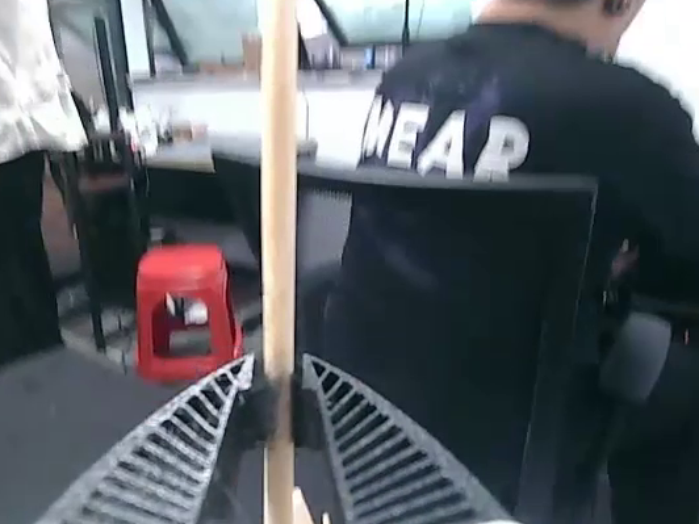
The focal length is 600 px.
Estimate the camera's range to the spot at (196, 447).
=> 98 mm.
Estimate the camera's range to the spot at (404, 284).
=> 645 mm.
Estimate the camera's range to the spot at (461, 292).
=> 622 mm.
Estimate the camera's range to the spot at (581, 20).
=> 599 mm.
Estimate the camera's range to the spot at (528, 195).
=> 553 mm.
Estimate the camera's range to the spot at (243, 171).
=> 652 mm.
